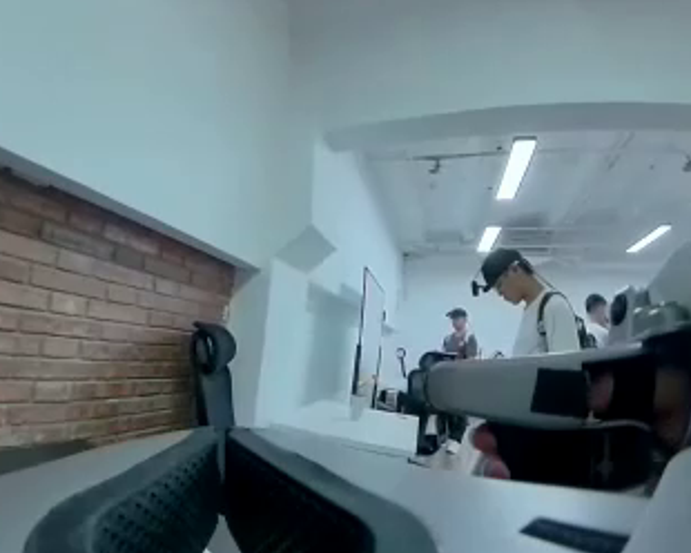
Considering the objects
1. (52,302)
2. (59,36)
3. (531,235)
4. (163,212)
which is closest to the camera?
(59,36)

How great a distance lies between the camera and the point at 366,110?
5.162 ft

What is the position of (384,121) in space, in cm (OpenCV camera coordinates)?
(21.1, -71.3, 155.6)

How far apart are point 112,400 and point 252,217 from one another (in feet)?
2.920

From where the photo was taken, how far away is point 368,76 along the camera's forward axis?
1.611 m

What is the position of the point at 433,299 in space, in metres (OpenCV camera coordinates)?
(1.548, 0.407, 6.221)

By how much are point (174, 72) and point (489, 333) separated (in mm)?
6054

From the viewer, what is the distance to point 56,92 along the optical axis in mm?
489

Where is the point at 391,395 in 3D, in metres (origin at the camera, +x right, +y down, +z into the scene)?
(0.606, 1.455, 4.248)

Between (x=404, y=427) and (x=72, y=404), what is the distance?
5.061 ft

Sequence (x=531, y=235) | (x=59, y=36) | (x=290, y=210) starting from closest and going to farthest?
(x=59, y=36) < (x=290, y=210) < (x=531, y=235)

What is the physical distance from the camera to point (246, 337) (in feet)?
4.574

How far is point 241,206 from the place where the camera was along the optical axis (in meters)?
1.275

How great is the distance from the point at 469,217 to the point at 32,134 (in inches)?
214.37

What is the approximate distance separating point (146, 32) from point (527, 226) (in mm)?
6050

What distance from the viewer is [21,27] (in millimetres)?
375

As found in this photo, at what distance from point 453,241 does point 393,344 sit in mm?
2023

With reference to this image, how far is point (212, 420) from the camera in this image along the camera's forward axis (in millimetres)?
888

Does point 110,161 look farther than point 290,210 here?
No

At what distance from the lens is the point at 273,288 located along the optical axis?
1450mm

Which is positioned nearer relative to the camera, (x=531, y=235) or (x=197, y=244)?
(x=197, y=244)

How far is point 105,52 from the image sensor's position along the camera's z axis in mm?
604
